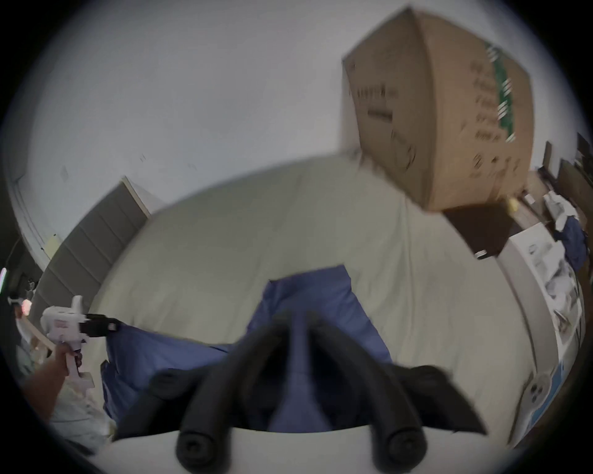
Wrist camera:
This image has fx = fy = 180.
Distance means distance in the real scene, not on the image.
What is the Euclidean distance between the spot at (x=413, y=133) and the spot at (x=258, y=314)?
The distance is about 50.9 cm.
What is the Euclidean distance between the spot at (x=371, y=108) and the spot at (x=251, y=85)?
The distance is about 54.1 cm.
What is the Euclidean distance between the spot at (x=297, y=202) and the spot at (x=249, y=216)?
The distance is about 15.4 cm.
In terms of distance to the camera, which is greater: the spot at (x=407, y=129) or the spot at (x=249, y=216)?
The spot at (x=249, y=216), I'd say.
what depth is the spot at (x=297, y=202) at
Somewhere near 51.3 cm.
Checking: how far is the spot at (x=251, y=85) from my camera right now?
It's roughly 58.9 cm from the lens.
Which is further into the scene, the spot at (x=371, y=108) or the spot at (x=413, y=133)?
That's the spot at (x=371, y=108).
